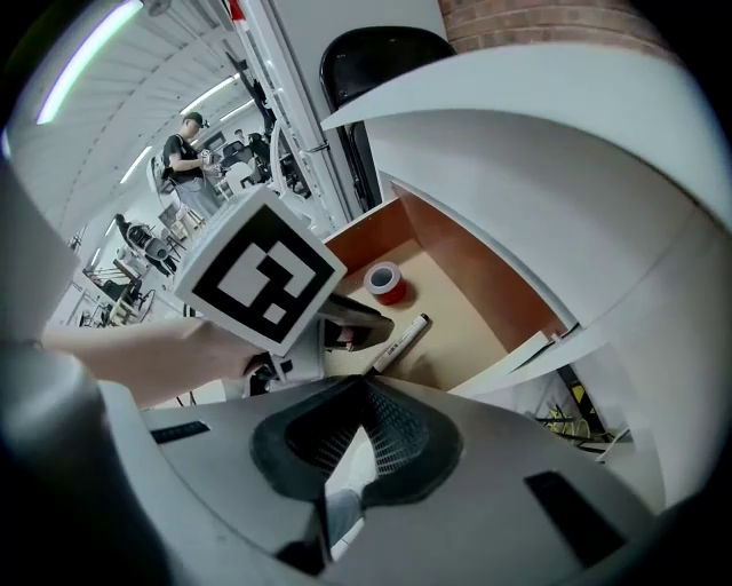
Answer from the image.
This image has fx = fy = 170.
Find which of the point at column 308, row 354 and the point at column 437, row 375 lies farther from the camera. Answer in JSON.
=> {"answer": "point at column 437, row 375"}
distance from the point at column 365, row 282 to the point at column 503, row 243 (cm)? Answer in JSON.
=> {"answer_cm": 21.8}
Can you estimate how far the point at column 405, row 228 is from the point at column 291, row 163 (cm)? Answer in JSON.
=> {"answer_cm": 245.1}
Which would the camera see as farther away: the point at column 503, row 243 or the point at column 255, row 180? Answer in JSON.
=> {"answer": "point at column 255, row 180"}
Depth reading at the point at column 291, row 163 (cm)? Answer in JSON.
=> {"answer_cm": 191.6}
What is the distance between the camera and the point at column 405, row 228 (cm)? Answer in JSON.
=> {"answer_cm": 32.7}
